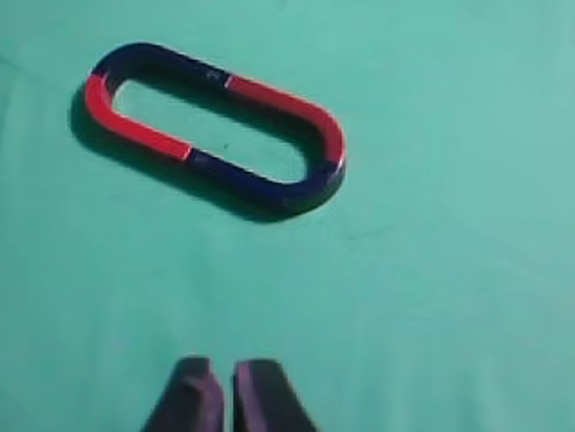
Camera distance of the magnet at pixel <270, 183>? 47.9 cm
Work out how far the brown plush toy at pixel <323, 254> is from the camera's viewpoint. not found
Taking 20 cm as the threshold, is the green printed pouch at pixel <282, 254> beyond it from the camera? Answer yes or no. can't see any green printed pouch
